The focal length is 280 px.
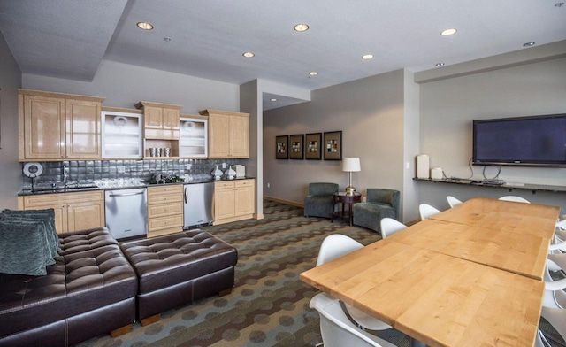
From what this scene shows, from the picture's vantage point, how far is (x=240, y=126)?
20.0ft

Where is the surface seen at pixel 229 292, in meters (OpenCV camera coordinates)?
(-0.54, 1.20, 2.84)

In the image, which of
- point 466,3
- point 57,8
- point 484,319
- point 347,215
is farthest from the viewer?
point 347,215

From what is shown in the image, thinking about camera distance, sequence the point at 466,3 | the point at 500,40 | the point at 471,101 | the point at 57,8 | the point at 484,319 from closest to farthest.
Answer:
the point at 484,319, the point at 57,8, the point at 466,3, the point at 500,40, the point at 471,101

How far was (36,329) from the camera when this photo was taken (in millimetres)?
1820

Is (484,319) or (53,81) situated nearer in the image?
(484,319)

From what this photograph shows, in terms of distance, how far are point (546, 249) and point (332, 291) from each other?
5.20 ft

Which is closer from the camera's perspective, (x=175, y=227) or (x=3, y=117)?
(x=3, y=117)

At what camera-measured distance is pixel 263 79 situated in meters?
6.03

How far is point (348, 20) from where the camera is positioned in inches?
132

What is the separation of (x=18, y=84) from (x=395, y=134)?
19.9 feet

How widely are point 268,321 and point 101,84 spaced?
472 centimetres

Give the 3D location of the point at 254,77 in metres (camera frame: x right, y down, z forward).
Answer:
(-0.60, -2.00, 5.87)

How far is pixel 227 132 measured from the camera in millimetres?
5906

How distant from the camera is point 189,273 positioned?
2.50 m

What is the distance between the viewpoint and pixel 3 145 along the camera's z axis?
3.02m

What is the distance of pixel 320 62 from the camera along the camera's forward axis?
16.1ft

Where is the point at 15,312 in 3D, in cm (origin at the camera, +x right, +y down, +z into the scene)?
(-165, 85, 173)

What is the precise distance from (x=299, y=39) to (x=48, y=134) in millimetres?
3887

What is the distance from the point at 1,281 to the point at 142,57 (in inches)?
151

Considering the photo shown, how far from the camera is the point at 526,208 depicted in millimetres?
3146

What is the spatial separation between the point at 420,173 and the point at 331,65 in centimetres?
274

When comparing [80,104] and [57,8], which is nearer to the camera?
[57,8]
